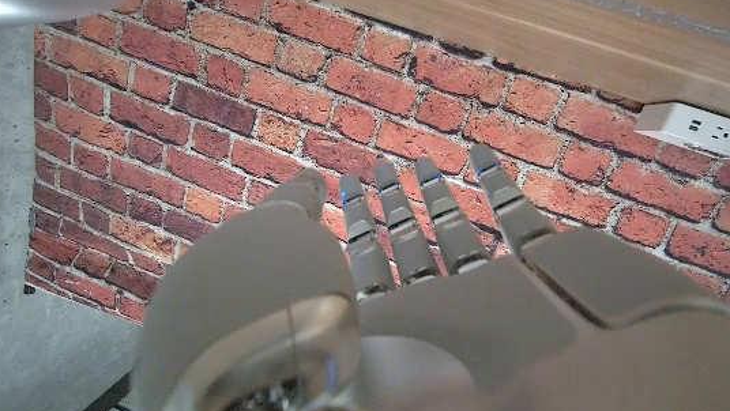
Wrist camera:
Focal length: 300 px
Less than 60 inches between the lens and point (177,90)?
Yes.
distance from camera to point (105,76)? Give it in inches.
26.7 inches.
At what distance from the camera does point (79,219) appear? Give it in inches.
31.1 inches.
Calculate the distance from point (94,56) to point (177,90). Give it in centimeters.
19.5 centimeters.
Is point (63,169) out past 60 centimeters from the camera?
Yes.
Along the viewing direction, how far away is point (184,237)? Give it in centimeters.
74.6 centimeters.
